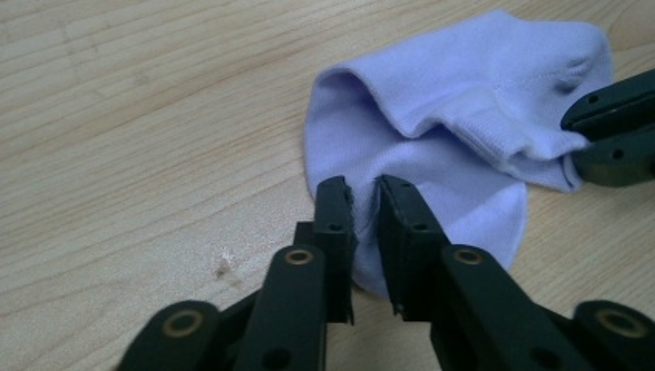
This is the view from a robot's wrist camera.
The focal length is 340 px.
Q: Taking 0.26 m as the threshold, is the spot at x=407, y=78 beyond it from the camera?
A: no
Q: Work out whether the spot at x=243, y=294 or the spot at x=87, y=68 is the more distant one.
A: the spot at x=87, y=68
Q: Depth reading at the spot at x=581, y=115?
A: about 0.123 m
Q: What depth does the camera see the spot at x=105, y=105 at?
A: about 0.123 m
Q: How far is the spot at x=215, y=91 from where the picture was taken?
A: about 0.129 m
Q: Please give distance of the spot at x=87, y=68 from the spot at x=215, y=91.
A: about 0.050 m
